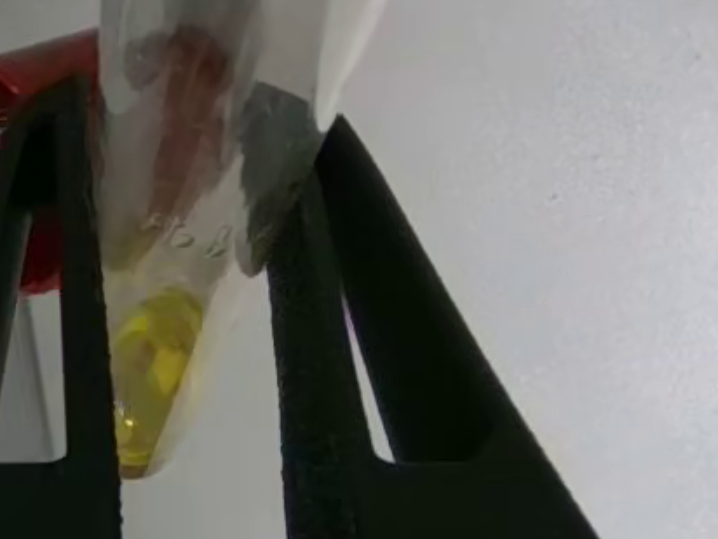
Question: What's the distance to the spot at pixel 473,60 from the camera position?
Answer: The depth is 13.2 in.

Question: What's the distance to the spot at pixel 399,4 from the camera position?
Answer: The depth is 13.5 in.

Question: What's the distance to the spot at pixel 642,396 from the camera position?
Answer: The depth is 13.6 in.

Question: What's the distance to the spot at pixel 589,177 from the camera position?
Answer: The depth is 12.9 in.

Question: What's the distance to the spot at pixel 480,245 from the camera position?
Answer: The depth is 14.2 in.

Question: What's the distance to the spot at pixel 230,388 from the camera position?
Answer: The depth is 18.4 in.

